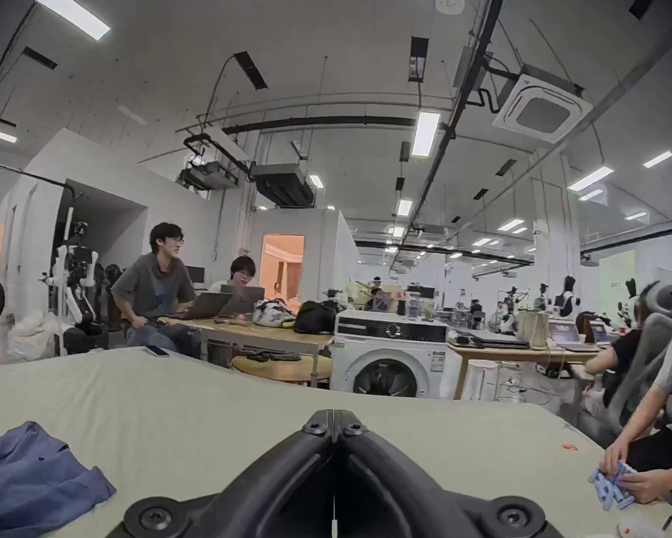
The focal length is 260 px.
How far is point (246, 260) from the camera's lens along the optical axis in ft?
6.519

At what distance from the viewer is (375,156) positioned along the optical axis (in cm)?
730.1

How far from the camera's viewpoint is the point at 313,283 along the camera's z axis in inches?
250.98

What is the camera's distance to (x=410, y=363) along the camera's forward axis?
1215 millimetres

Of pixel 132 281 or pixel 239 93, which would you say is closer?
pixel 132 281

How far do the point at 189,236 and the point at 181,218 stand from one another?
18.43 inches

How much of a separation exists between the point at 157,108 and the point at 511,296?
1016.9cm

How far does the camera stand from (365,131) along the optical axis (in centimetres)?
619.9

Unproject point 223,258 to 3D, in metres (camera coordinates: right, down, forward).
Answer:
(-2.776, -0.300, 5.994)

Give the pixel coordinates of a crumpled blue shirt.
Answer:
(22, 478)

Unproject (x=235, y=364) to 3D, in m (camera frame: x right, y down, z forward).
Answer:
(-0.689, 0.635, 1.585)

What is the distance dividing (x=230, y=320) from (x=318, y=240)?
519.5 centimetres

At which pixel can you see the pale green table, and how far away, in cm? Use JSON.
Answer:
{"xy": [226, 403], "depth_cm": 71.0}

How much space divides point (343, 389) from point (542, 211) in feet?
22.554

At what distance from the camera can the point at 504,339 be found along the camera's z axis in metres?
1.219

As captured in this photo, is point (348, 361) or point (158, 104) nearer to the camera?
point (348, 361)

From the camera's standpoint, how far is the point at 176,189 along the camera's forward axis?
4895 mm

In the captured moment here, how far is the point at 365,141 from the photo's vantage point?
6.606 metres

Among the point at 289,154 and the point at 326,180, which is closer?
the point at 289,154
